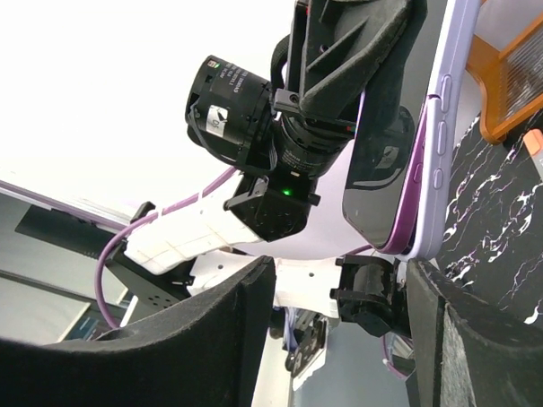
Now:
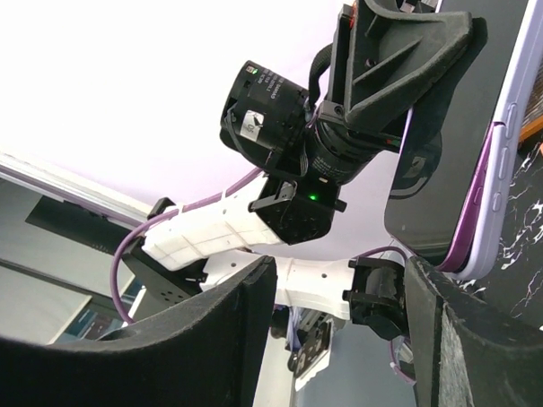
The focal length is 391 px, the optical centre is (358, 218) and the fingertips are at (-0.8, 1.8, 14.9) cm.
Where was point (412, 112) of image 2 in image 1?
[364, 95]
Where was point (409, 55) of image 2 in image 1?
[358, 36]
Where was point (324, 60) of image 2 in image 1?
[284, 50]
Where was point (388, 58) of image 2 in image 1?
[338, 41]
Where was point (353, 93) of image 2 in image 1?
[307, 80]
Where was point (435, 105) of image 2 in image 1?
[387, 86]
